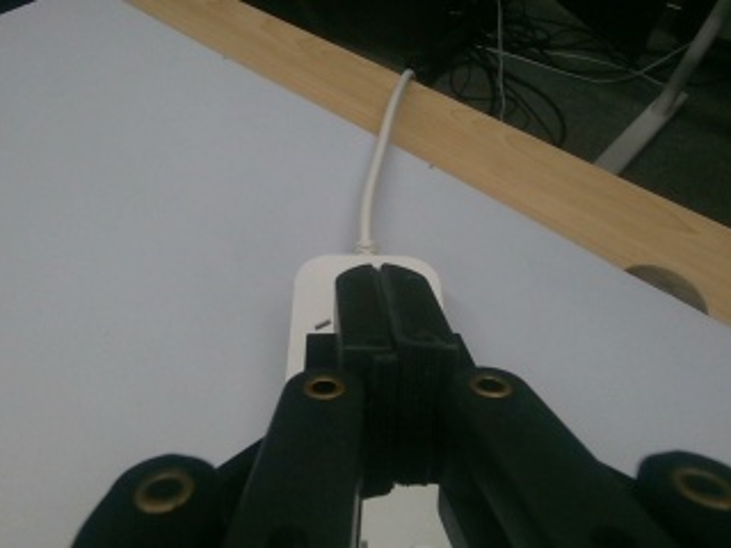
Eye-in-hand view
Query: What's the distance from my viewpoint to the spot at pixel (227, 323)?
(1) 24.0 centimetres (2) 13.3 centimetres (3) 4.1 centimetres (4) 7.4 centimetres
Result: 1
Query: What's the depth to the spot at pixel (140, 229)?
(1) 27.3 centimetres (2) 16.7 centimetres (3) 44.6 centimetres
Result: 1
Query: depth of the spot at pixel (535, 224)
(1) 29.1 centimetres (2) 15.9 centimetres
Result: 1
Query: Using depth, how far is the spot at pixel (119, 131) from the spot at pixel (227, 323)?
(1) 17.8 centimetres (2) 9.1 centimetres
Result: 1
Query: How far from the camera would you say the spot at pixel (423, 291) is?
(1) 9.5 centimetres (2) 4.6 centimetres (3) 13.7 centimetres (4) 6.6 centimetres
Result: 1
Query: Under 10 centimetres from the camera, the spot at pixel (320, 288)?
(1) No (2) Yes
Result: 1
